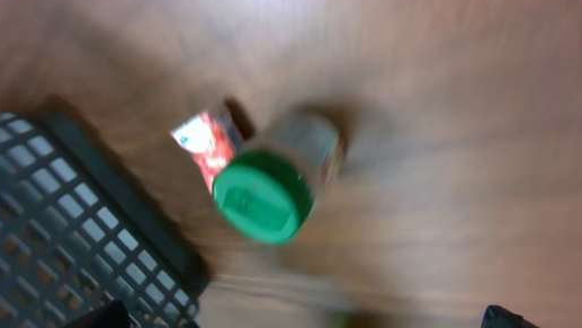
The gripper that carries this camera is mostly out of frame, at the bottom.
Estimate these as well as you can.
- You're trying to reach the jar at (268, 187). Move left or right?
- Left
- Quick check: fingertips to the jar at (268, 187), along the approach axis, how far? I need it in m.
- 0.13 meters
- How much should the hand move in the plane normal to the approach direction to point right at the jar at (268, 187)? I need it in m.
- Left 0.02 meters / down 0.02 meters
